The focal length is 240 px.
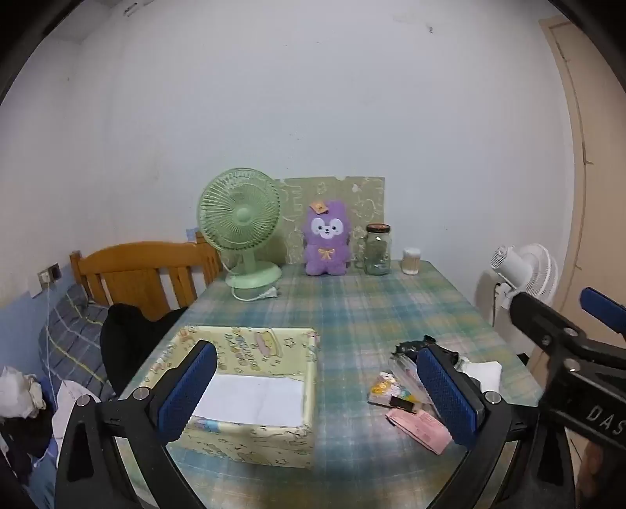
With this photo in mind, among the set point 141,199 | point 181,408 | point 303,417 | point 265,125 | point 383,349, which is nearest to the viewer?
point 181,408

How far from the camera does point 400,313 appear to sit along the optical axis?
0.494 metres

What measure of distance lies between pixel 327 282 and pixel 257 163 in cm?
42.2

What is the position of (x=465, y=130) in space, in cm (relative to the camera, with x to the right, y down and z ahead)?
(51.3, -49.0, 60.0)

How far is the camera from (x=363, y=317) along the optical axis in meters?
0.491

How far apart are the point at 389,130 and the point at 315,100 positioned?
9.69 inches

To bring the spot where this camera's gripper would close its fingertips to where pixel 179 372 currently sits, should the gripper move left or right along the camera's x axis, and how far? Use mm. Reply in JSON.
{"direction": "left", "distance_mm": 55}

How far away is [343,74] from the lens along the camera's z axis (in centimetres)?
55.3

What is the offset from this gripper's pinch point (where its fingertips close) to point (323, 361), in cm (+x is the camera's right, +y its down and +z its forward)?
(1.3, 10.9, 25.0)

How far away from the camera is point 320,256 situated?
67.7cm

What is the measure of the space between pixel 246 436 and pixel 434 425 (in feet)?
0.727

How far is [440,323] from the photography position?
1.464ft

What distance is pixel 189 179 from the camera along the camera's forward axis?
684 millimetres

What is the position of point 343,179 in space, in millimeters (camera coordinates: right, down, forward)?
(84, -290, 696)

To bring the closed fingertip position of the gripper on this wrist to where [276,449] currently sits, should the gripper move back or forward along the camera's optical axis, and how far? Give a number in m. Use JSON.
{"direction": "forward", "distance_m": 0.055}

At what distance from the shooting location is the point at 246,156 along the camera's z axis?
66.5 centimetres

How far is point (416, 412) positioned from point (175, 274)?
2.857 ft

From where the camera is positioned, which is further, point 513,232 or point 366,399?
point 513,232

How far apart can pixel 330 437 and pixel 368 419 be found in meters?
0.056

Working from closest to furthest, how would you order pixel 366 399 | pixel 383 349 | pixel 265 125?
pixel 366 399 → pixel 383 349 → pixel 265 125

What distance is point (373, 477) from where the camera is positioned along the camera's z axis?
18.7 cm

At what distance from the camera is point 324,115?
2.014ft

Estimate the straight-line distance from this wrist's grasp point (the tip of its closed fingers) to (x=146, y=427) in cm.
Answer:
9.8

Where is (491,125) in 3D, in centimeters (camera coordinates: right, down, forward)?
(64.1, -54.3, 57.5)

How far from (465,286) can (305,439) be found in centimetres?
88.9

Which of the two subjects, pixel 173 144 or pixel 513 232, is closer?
pixel 173 144

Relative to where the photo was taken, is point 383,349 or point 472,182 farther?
point 472,182
